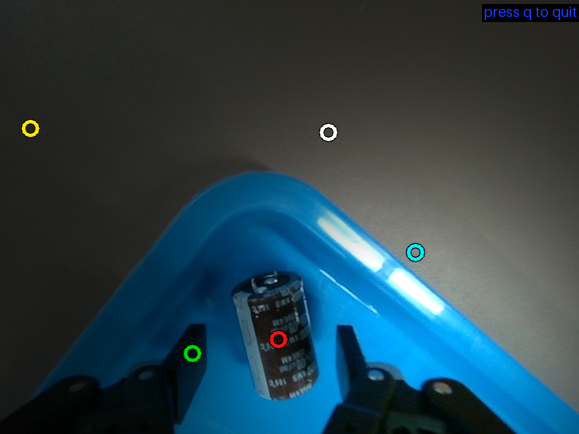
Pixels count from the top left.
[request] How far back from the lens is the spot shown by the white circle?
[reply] 0.16 m
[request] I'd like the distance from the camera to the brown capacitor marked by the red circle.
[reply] 0.13 m
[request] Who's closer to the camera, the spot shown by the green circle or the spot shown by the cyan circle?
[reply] the spot shown by the green circle
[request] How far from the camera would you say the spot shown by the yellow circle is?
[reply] 0.14 m
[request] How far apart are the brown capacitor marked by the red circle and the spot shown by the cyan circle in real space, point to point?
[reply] 0.08 m
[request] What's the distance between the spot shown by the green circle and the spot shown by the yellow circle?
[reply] 0.11 m
